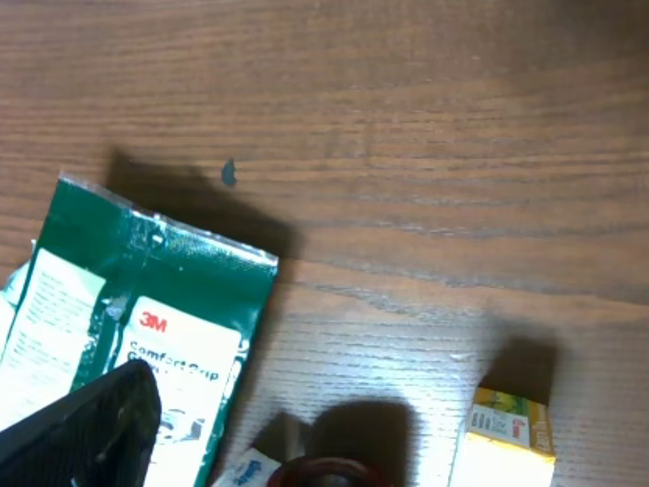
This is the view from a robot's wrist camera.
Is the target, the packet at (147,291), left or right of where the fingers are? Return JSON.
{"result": "left"}
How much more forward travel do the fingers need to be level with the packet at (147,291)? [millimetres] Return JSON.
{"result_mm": 152}
